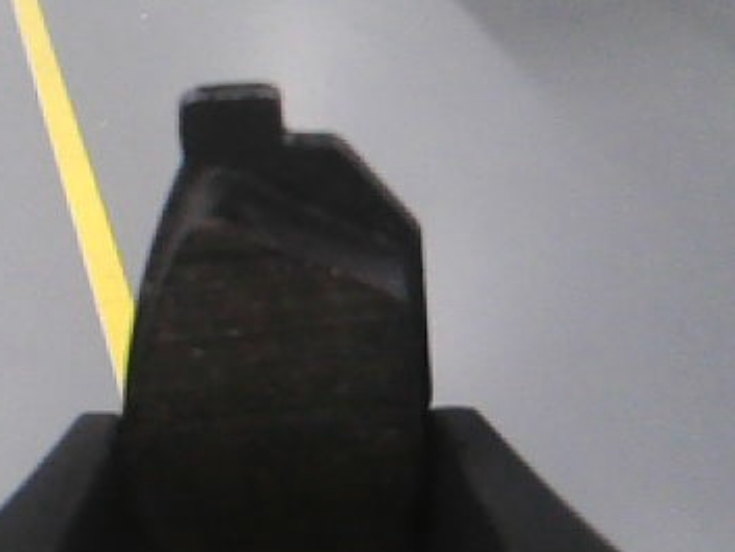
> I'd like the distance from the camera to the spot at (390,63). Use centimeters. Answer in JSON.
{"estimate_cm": 222.7}
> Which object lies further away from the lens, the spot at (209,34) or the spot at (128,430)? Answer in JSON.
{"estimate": "spot at (209,34)"}
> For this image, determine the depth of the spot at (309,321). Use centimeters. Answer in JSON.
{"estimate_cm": 10.9}
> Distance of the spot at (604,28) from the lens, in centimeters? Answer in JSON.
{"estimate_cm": 244.5}
